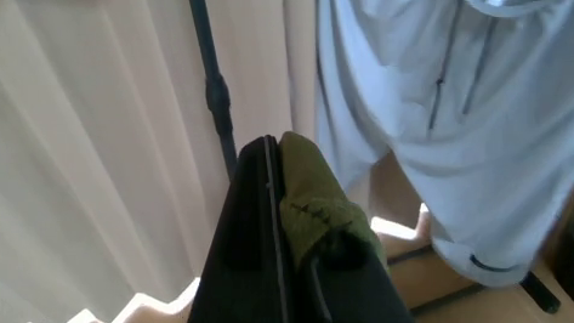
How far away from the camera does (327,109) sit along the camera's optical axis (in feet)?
2.847

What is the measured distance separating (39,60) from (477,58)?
675 mm

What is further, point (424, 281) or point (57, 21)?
point (424, 281)

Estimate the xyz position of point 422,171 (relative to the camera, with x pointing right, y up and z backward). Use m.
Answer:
(0.261, -0.019, -0.812)

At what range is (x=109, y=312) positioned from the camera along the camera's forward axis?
1146 mm

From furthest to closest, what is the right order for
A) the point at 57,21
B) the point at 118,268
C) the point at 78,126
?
the point at 118,268 > the point at 78,126 > the point at 57,21

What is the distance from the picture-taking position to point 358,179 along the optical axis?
104.1cm

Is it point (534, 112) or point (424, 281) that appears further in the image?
point (424, 281)

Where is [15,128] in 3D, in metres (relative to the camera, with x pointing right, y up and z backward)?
(-0.507, 0.063, -0.692)

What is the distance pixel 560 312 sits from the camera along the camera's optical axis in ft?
3.693

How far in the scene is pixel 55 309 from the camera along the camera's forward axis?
1044mm

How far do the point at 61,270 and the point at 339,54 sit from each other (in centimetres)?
82.3

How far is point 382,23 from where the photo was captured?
690 millimetres

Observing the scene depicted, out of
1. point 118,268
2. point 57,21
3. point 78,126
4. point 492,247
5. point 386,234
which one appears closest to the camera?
point 57,21

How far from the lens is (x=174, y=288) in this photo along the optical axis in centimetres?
115.6

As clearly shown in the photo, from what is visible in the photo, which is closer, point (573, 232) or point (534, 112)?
point (534, 112)

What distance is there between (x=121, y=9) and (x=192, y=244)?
2.249ft

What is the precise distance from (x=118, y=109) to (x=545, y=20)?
27.00 inches

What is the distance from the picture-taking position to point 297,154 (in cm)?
11.9

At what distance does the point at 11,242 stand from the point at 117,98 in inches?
16.94

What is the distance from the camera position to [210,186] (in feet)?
3.054

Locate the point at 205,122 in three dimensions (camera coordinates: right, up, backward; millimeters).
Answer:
(-173, 84, -823)

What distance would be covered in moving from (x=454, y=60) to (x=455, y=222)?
1.151 ft
